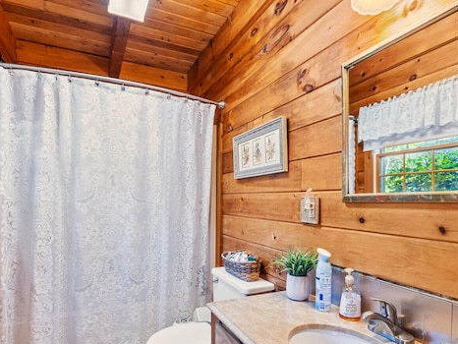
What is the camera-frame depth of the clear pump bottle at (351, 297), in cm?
106.3
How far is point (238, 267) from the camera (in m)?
1.641
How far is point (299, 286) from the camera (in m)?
1.267
